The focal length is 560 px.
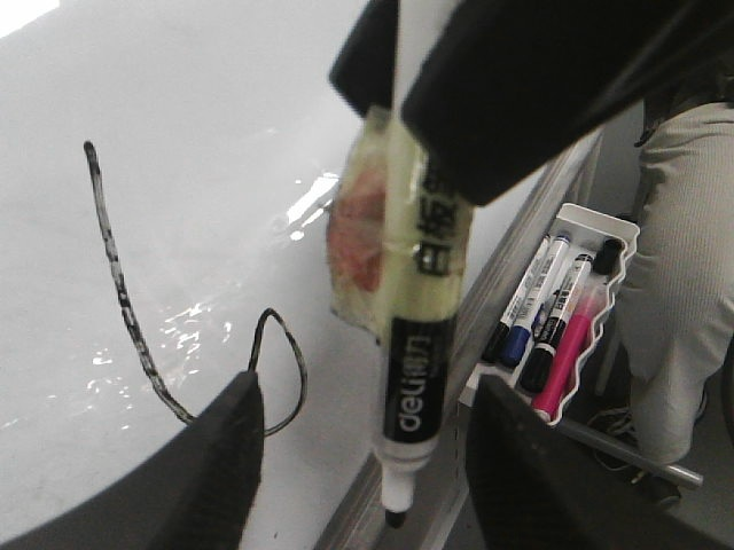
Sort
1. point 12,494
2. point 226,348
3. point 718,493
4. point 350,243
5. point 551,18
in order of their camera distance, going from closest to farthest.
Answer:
1. point 551,18
2. point 350,243
3. point 12,494
4. point 226,348
5. point 718,493

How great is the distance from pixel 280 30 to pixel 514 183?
0.624ft

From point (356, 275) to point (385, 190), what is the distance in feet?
0.052

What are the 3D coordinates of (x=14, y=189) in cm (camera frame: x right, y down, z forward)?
(-10.6, -1.9, 17.1)

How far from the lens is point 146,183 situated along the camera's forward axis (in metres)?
0.191

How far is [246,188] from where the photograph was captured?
21.0 cm

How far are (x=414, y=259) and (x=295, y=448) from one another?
0.130 m

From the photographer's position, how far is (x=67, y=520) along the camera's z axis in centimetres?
6.5

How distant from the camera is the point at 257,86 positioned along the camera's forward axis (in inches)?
8.89

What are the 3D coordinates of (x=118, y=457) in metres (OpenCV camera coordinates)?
(-0.071, 0.059, 0.164)

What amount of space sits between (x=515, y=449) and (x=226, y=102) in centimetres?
17.4

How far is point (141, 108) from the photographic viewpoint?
0.198 m

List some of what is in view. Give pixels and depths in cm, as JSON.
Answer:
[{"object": "marker", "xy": [418, 378], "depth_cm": 9.9}, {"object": "white tray", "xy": [595, 229], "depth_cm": 53.4}]

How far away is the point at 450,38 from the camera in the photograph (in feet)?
0.240

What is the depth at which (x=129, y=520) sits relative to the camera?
0.065 metres

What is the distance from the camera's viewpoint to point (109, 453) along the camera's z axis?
0.534 feet

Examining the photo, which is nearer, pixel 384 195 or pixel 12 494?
pixel 384 195

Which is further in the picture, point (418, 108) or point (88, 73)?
point (88, 73)
